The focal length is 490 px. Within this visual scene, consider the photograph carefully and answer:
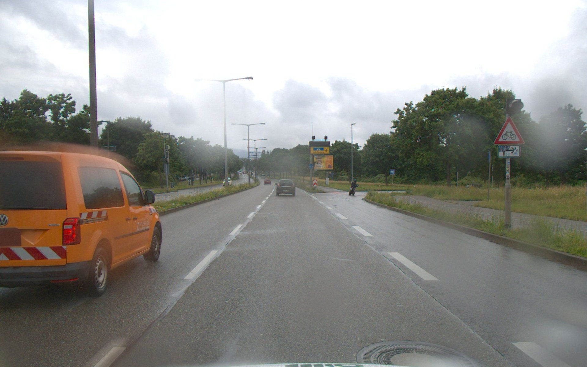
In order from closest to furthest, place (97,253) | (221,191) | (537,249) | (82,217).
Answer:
(82,217)
(97,253)
(537,249)
(221,191)

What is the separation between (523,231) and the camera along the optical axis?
40.7 feet

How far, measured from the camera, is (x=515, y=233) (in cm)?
1255

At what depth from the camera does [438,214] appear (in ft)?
61.9

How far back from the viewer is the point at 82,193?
5650mm

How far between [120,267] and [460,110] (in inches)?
2171

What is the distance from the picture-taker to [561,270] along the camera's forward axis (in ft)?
28.3

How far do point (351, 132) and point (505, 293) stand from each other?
6195 centimetres

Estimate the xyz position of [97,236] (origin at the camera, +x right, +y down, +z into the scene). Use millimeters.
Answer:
(-2500, 663, 6137)

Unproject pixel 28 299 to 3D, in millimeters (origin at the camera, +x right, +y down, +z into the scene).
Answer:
(-2578, 1083, 4726)

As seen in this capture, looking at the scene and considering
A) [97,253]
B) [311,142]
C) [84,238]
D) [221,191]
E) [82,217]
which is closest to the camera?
[84,238]

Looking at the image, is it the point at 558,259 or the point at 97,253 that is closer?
the point at 97,253

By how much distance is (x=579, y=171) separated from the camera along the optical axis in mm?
68097

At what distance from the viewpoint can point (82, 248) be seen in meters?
5.74

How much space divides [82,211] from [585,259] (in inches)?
343

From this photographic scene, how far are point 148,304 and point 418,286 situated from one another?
3.67 metres

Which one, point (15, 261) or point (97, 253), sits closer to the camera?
point (15, 261)

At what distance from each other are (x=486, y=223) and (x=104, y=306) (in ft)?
38.4

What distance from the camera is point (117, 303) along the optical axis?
19.1 ft

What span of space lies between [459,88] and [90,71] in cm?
5502

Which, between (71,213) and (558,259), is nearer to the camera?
(71,213)

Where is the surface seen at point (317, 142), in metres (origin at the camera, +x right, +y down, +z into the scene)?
(2.23, -4.14, 57.06)

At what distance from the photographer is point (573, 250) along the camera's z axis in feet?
32.3
